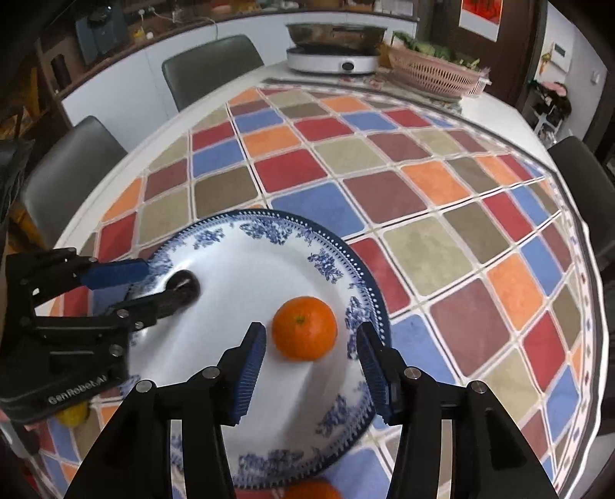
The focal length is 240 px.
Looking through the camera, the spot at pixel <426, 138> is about 28 cm away.
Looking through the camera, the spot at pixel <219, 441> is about 5 cm away.
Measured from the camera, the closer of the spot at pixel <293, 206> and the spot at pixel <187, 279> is the spot at pixel <187, 279>.
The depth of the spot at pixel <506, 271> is 18 cm.
